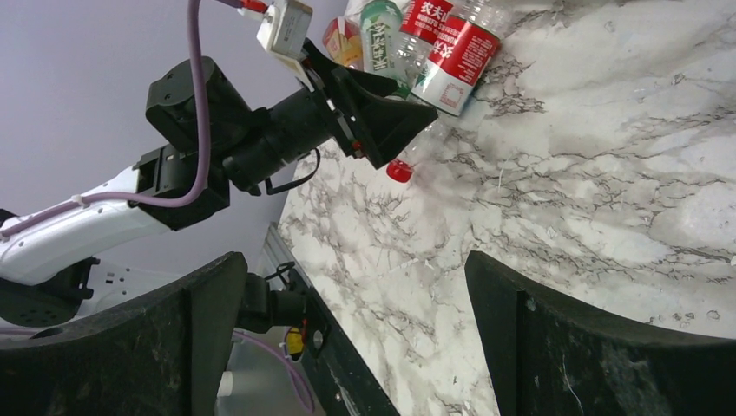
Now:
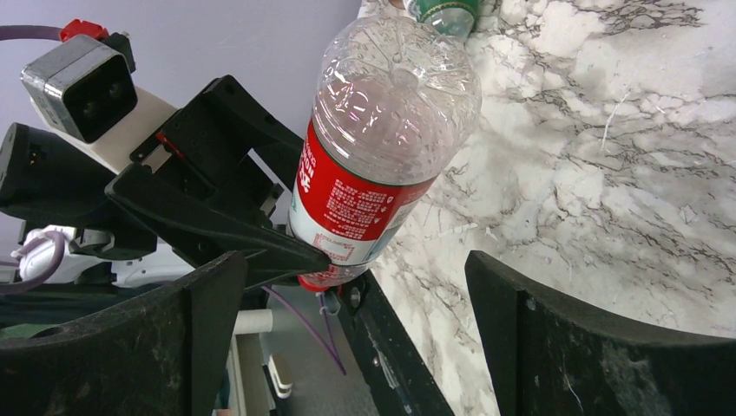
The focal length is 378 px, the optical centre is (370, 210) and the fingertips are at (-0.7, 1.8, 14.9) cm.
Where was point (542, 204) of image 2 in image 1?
[463, 236]
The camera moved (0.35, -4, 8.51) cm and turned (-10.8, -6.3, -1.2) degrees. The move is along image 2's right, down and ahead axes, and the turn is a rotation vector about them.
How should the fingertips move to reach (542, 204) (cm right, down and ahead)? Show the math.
Same point in image 1: (463, 236)
Lens distortion: small
Without the rotation = (463, 236) rotated by (10.8, 6.3, 1.2) degrees = (509, 167)
Shift in y = 167 − 204 = -37 px
Pixels from centre = 167 − 210 = -43 px
Depth = (focal length × move down − pixels from centre × move ahead) ÷ shift = (378 × (-4) − (-43) × 8.51) ÷ (-37) = (-1512 − (-365.93)) ÷ (-37) = -1146.07 ÷ (-37) = 31.0 cm
Right of the camera = (x − centre x) × depth ÷ focal length = (542 − 370) × 31.0 ÷ 378 = 14.1 cm
Down from the camera = (y − centre y) × depth ÷ focal length = (204 − 210) × 31.0 ÷ 378 = -0.5 cm
Offset = (right, down, depth) − fingertips = (14.1, -0.5, 31.0) − (-0.7, 1.8, 14.9) = (14.8, -2.3, 16.1) cm
Between the fingers? no
